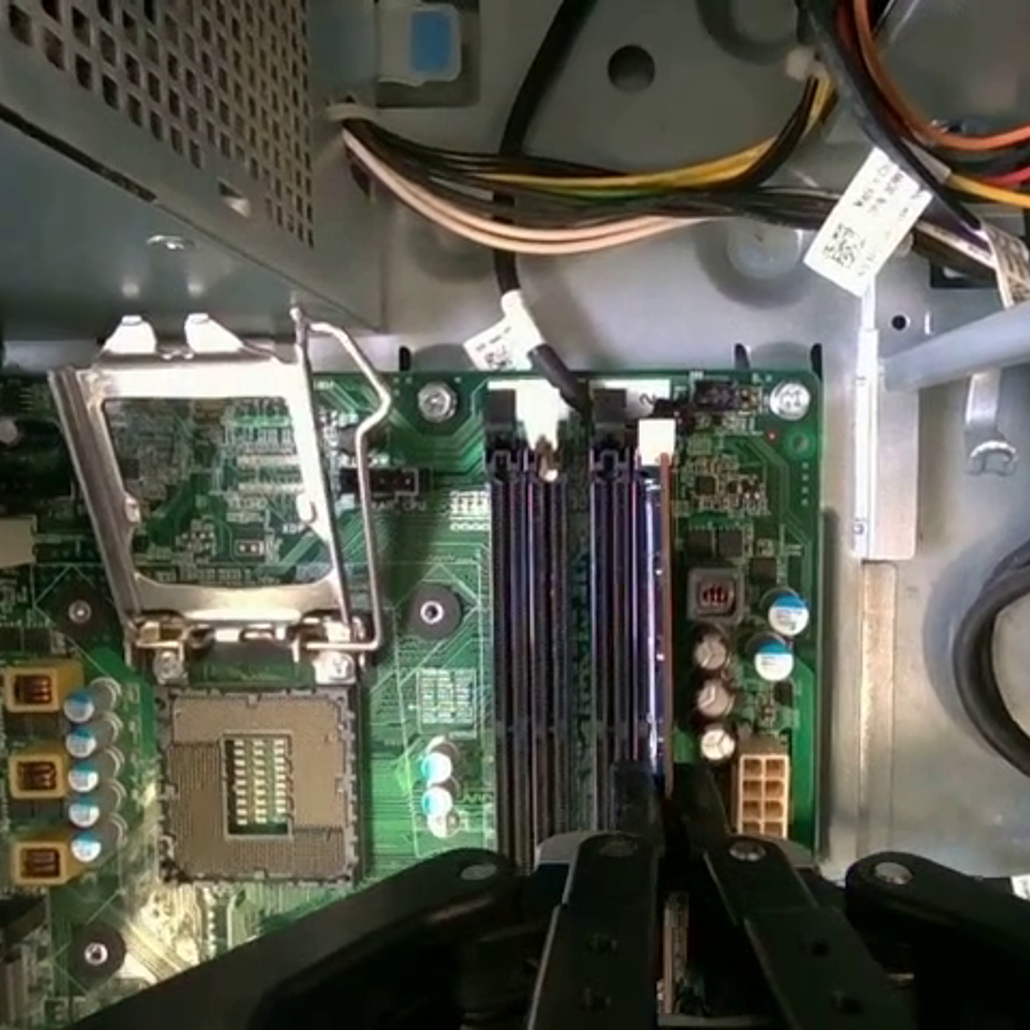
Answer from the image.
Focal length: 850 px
1. the open CPU socket, width
approximately 40 mm
2. Range to the green motherboard?
approximately 177 mm
3. Please report the distance between the lens and the open CPU socket.
approximately 180 mm
